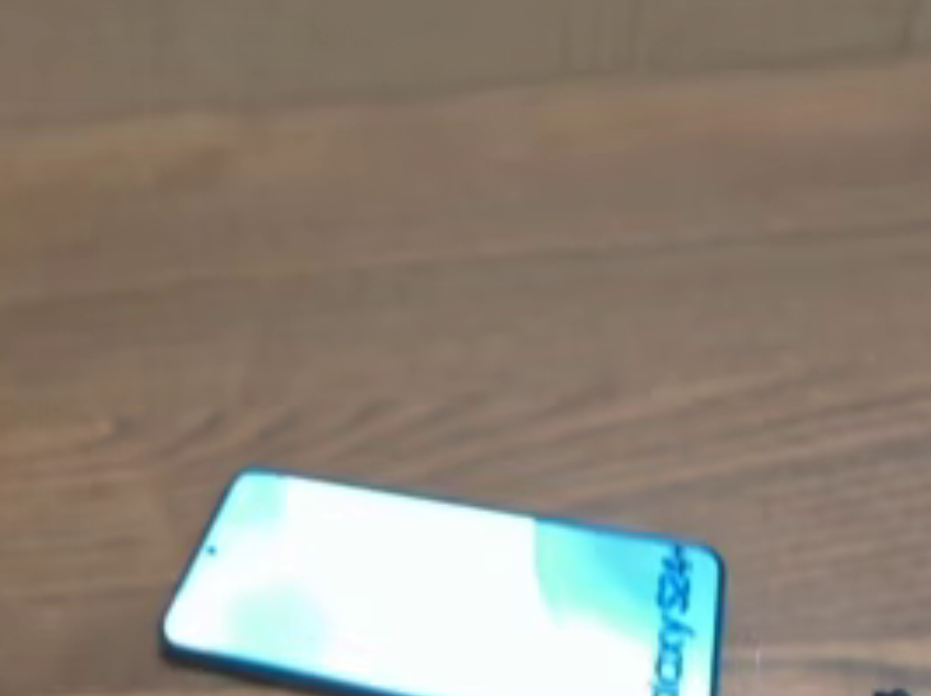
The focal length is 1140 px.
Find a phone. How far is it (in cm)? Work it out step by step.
Location: (512, 624)
Edge pixels: (196, 550), (716, 663)
Size in the image = √((716 − 196)² + (663 − 550)²) = 532 px
Actual size ≈ 15.6 cm
Depth = focal length × actual size ÷ size in the image = 1140 × 15.6 ÷ 532 = 33.4 cm
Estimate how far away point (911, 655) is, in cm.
31.6
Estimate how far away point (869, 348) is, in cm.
42.1
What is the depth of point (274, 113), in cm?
60.7
